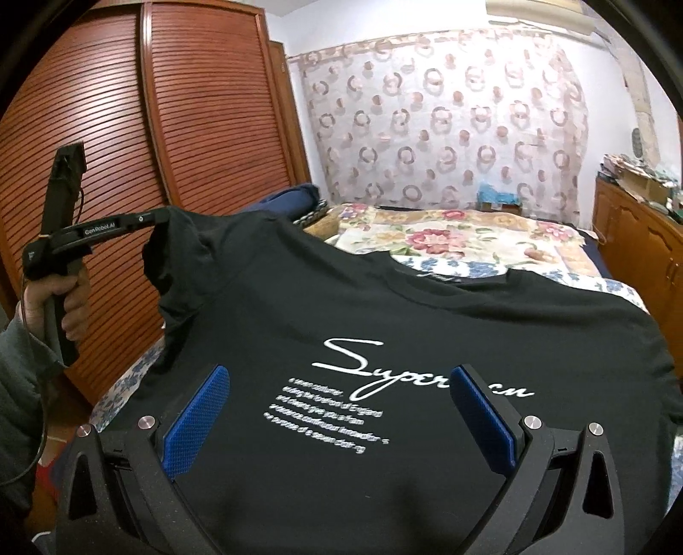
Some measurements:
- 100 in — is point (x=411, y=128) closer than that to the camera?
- yes
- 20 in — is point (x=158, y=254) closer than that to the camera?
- yes
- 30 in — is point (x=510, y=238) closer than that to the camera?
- no
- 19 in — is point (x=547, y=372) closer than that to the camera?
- yes
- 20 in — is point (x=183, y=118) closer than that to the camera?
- no
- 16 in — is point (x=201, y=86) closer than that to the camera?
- no
